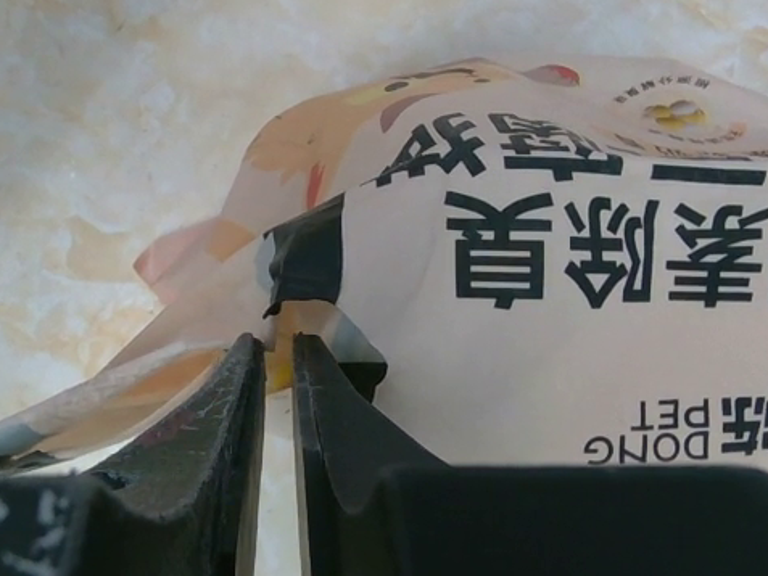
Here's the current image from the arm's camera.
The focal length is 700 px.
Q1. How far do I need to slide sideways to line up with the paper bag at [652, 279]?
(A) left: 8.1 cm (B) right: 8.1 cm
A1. B

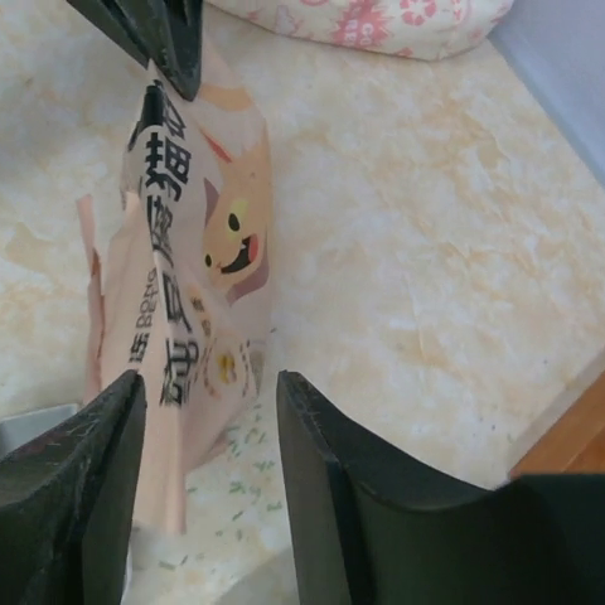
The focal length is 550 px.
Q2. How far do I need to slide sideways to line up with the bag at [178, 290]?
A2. left: 1.9 cm

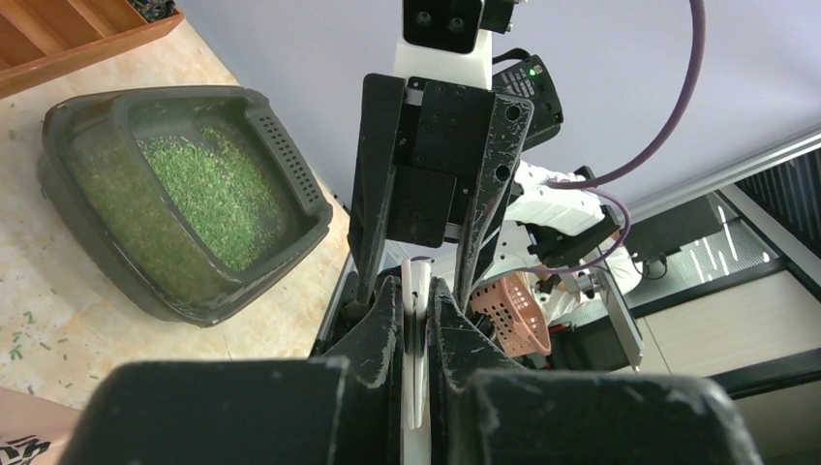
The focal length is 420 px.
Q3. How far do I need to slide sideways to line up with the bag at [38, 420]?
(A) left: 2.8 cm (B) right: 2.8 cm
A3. A

